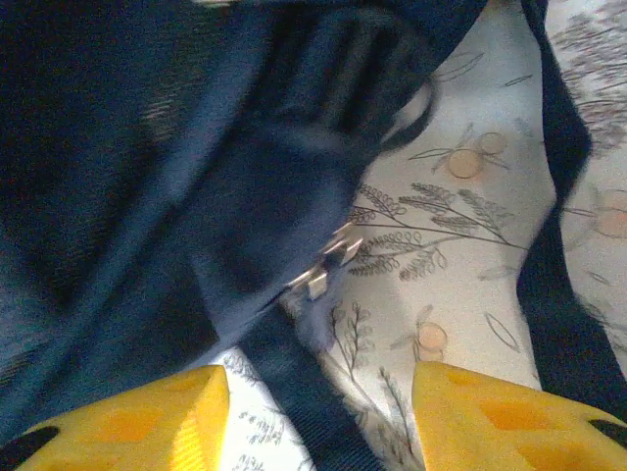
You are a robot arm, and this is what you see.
* **the spot at (589, 428) depth:** 61 mm
* **the navy strap located at (299, 388) depth:** 137 mm
* **the metal buckle located at (328, 259) depth:** 138 mm
* **the spot at (139, 399) depth:** 72 mm
* **the spot at (376, 108) depth:** 122 mm
* **the spot at (411, 155) depth:** 138 mm
* **estimated depth of the spot at (246, 337):** 143 mm
* **distance from the navy strap located at (299, 388) to the spot at (324, 194):** 71 mm
